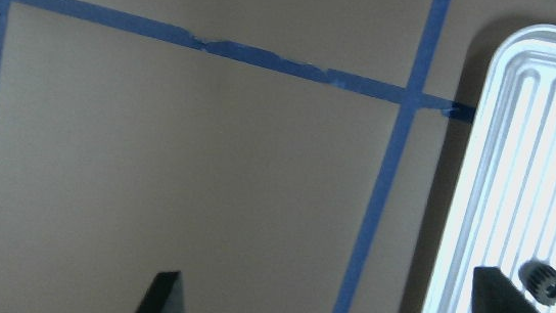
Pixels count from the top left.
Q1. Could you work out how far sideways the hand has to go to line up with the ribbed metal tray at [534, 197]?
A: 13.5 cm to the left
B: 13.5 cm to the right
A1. B

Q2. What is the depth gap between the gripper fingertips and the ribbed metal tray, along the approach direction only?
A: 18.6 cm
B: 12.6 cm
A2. B

